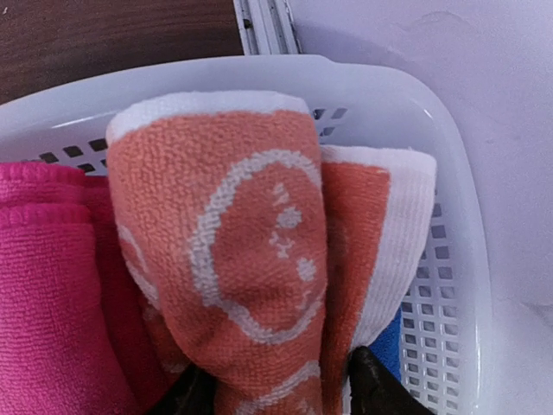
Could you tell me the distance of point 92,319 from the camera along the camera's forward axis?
0.064 metres

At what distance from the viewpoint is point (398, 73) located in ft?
0.356

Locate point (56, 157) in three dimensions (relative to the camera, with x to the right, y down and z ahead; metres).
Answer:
(-0.078, -0.017, 0.081)

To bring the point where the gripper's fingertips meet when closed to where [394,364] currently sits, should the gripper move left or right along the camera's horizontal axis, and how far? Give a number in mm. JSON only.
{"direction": "right", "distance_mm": 62}

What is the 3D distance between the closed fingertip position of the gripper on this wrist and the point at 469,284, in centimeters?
9.2

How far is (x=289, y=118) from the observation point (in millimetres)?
69

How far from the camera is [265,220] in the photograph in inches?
2.58

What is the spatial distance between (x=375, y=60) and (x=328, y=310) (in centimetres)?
16.2

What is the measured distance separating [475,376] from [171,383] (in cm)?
14.5

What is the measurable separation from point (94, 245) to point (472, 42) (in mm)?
169

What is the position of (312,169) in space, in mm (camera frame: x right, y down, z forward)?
(8, -9, 72)

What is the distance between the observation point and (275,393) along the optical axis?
67 millimetres

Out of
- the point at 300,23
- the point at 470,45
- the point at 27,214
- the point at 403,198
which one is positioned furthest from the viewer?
the point at 300,23

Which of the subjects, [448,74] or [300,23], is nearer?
[448,74]

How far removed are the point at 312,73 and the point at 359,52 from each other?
117 millimetres

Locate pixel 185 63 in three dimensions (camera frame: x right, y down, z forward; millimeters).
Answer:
(-31, -46, 83)

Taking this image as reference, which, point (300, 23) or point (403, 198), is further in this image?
point (300, 23)

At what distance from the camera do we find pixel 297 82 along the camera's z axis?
0.095 meters

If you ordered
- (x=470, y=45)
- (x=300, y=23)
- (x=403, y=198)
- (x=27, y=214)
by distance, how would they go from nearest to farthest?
(x=27, y=214) < (x=403, y=198) < (x=470, y=45) < (x=300, y=23)

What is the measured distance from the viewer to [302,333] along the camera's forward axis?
69mm

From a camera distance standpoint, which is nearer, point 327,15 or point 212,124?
point 212,124

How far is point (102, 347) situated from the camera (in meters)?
0.066

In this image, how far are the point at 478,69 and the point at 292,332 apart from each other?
132 mm

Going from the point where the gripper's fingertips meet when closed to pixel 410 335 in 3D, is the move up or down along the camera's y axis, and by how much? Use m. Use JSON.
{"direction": "down", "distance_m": 0.020}

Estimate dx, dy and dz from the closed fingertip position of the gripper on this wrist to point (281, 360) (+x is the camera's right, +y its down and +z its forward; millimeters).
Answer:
(-2, -16, -26)

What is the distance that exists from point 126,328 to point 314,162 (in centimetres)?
7.7

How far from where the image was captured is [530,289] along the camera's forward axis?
0.094 m
